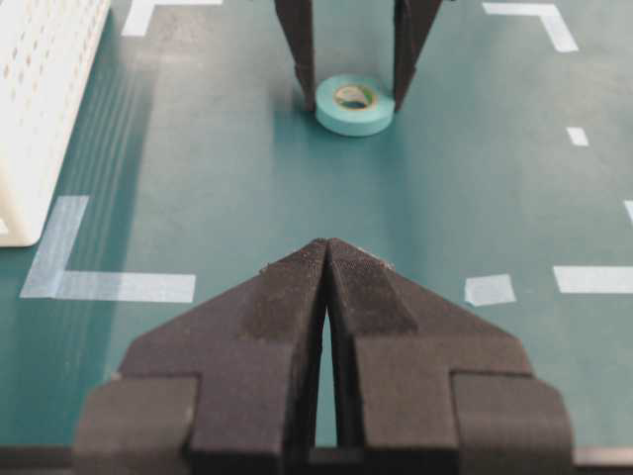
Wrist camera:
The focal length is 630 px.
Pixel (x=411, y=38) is 6.1 cm above the table.
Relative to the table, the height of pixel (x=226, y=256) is 0.0 cm.
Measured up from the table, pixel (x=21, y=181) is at 4.1 cm.
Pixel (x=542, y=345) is 0.0 cm above the table.
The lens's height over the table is 26.0 cm.
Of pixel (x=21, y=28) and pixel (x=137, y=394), pixel (x=21, y=28) is lower.
